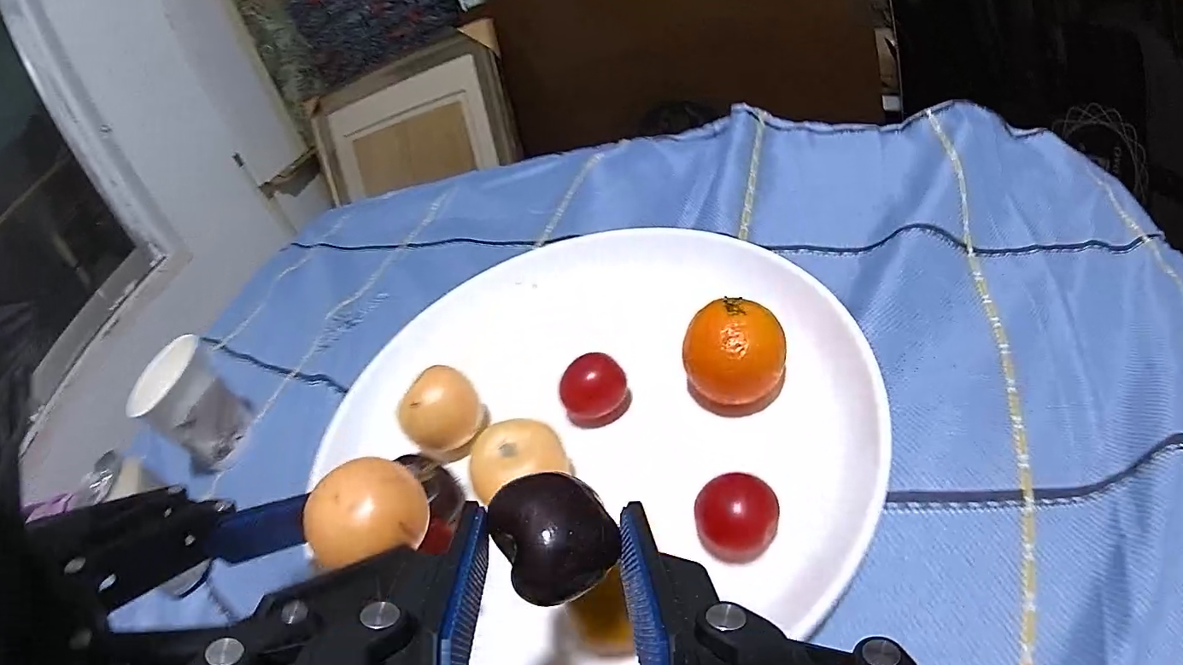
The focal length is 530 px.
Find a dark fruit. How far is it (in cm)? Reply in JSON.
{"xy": [556, 538], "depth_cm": 11.2}
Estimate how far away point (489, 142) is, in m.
1.147
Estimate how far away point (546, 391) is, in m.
0.267
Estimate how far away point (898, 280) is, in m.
0.228
